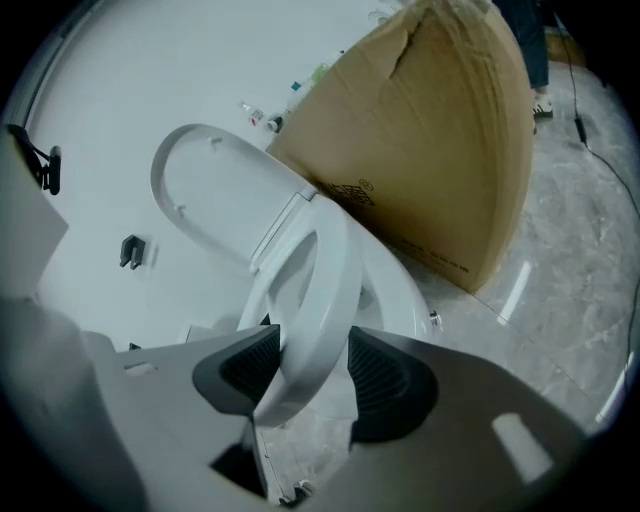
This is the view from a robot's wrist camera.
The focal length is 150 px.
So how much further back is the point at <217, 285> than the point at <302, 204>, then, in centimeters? 36.3 centimetres
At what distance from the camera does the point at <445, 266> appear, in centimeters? 37.7 centimetres
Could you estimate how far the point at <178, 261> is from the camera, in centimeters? 66.9 centimetres
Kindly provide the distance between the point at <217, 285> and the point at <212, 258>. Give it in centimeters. 19.2 centimetres
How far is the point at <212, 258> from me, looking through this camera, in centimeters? 75.2 centimetres
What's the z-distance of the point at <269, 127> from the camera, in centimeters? 33.7 centimetres
